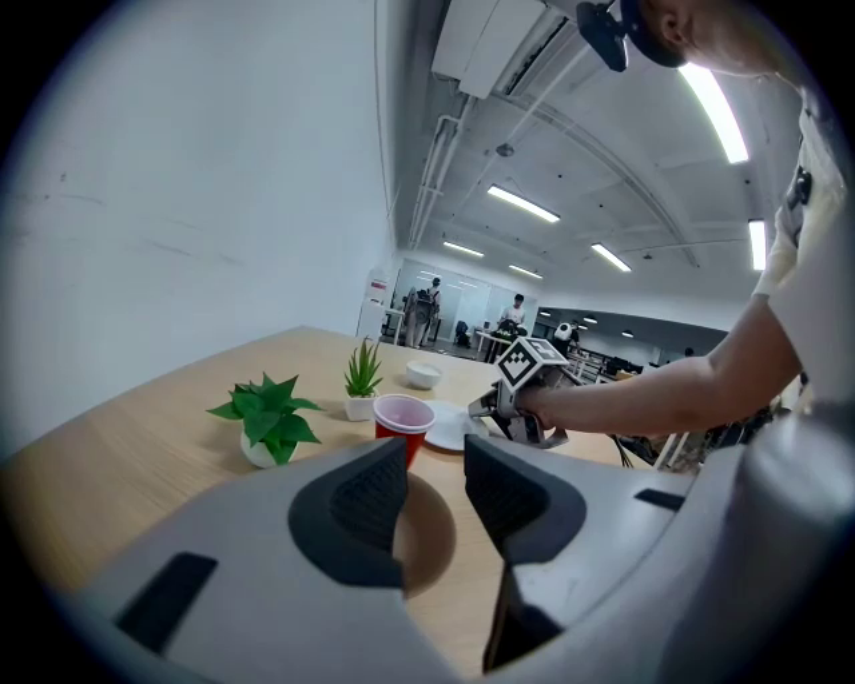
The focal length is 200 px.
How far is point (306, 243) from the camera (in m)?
0.76
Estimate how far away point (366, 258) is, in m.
2.12
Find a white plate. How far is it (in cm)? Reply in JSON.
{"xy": [452, 426], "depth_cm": 36.1}
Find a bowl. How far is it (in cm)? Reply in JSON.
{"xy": [422, 376], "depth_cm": 48.3}
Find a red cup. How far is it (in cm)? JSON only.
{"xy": [405, 417], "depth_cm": 26.2}
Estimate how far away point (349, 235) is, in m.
1.33
